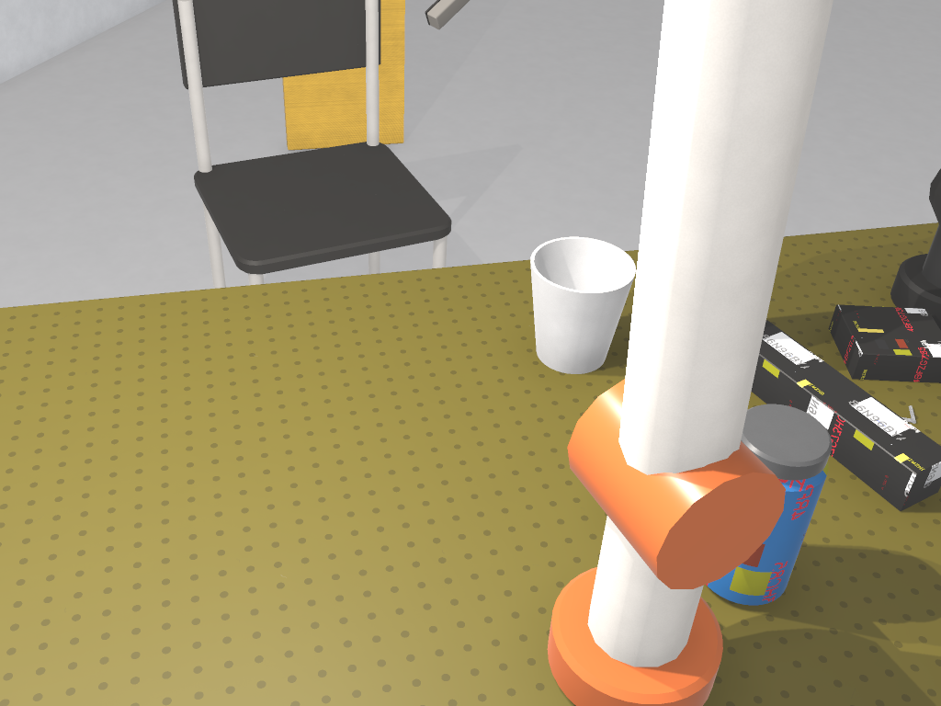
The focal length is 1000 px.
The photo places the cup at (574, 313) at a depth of 0.813 m.
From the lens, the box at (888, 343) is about 0.872 m away.
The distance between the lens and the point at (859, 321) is 0.897 m.
